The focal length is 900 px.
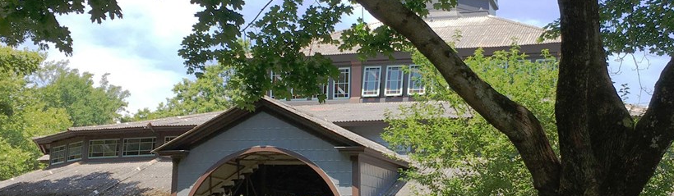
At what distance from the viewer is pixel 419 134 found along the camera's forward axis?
17978 mm

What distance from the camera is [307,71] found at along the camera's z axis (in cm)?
945

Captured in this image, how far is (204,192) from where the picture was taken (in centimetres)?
2517

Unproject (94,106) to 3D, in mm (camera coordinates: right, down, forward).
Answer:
(-19742, 687, 75663)

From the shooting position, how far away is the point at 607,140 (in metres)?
7.12

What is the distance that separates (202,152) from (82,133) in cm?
986

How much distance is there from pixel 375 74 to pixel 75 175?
10.7 metres

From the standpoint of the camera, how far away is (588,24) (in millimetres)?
7262

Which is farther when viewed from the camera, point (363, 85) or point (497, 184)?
point (363, 85)

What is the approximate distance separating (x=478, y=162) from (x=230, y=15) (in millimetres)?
9410

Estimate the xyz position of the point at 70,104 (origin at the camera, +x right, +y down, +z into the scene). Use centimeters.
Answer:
(-2159, 55, 7525)

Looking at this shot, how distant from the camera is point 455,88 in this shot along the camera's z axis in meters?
7.59

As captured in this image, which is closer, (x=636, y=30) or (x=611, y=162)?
(x=611, y=162)

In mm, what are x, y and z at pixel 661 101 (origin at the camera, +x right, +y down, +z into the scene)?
(2607, 25, 7078)

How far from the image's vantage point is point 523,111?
7.35 m

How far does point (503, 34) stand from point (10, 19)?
84.7ft

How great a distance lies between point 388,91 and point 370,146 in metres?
8.86

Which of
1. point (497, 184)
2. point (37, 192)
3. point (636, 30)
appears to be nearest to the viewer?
point (636, 30)

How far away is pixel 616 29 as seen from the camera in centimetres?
1180

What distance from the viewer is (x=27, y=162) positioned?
151 ft

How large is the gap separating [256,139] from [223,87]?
29.7 metres

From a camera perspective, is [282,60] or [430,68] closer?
[282,60]

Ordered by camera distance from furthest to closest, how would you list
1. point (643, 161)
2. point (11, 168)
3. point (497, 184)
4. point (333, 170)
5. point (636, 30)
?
point (11, 168), point (333, 170), point (497, 184), point (636, 30), point (643, 161)
